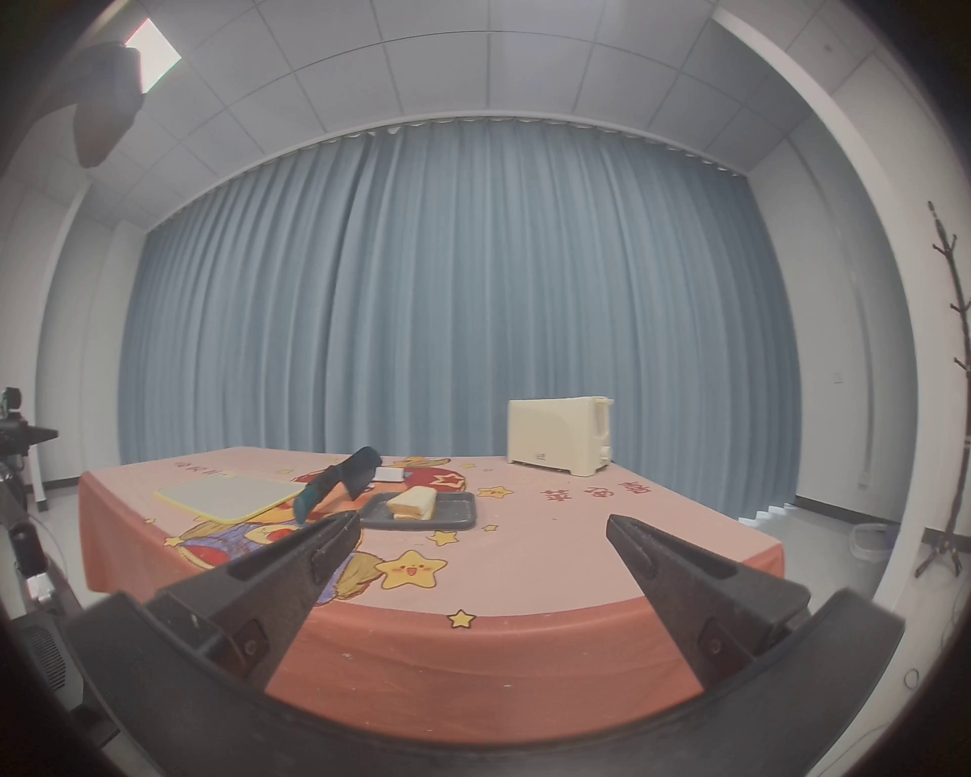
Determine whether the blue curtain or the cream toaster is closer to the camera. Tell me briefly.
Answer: It looks like the cream toaster is nearer.
